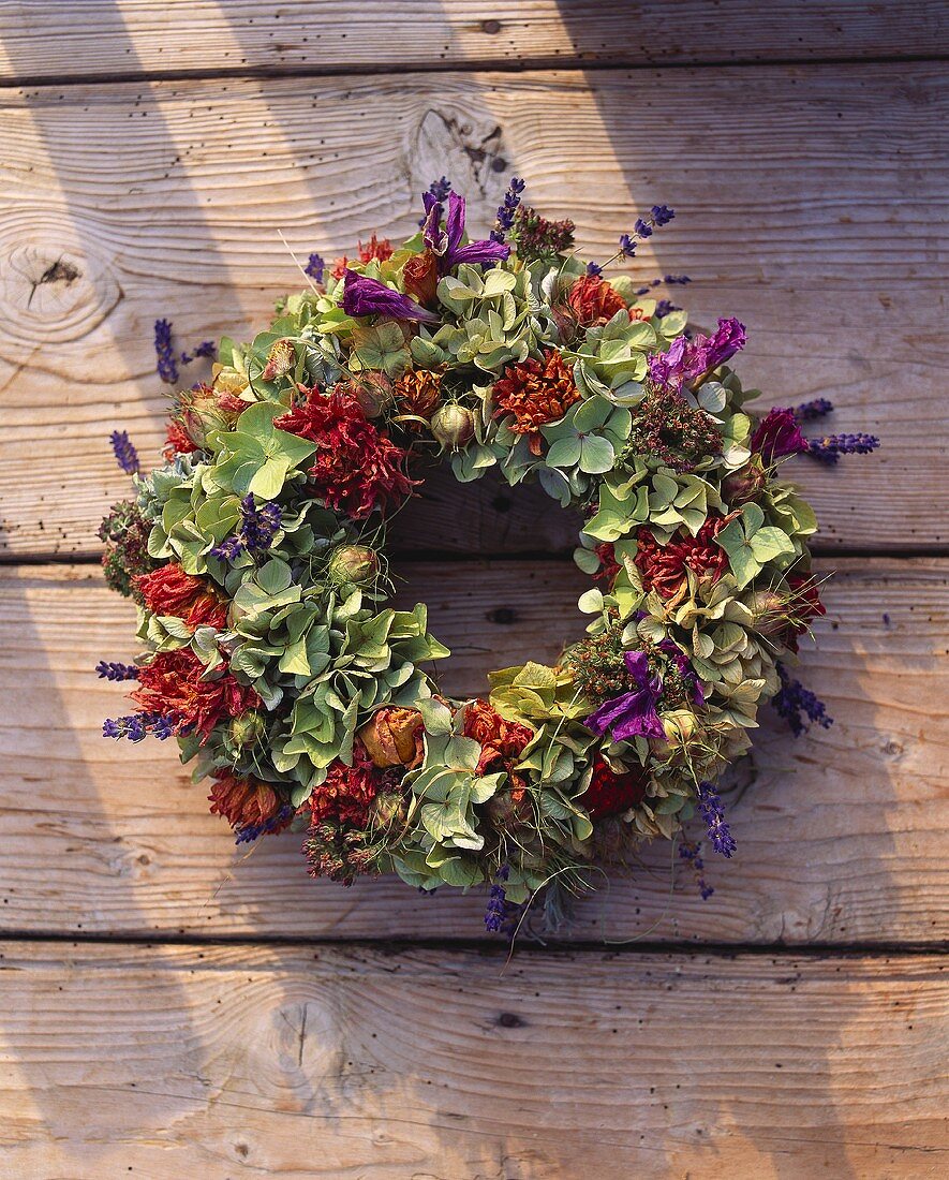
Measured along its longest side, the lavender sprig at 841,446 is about 33mm.
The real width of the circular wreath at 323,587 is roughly 337mm.
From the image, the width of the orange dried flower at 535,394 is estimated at 37mm.
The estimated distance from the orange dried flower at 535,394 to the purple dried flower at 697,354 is 71mm.
